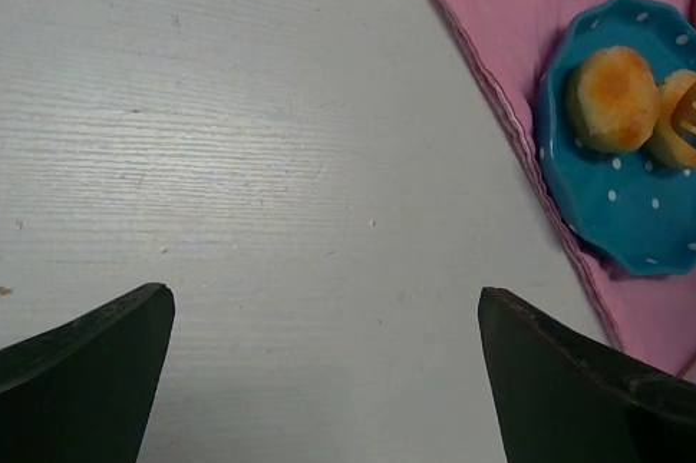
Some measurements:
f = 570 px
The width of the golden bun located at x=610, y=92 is 56 millimeters.
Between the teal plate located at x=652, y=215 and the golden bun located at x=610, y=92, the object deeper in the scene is the teal plate.
